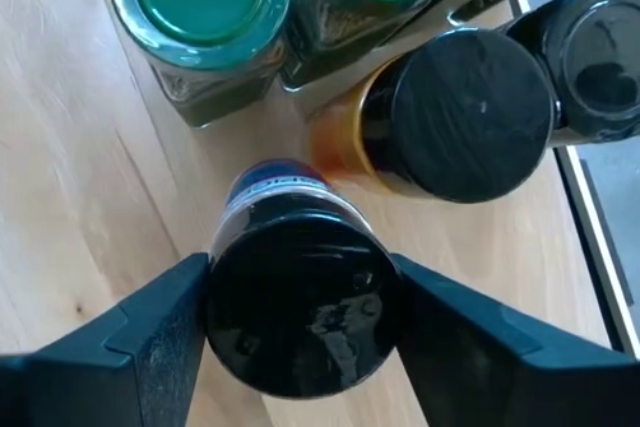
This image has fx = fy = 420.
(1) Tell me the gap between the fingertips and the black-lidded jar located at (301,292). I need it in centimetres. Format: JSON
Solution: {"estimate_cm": 2.2}
